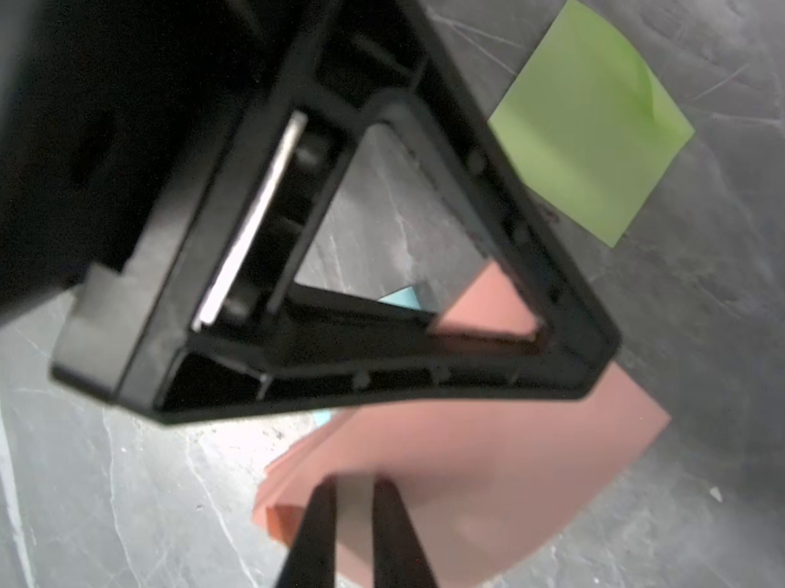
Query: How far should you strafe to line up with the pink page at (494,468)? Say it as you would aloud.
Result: Right three centimetres
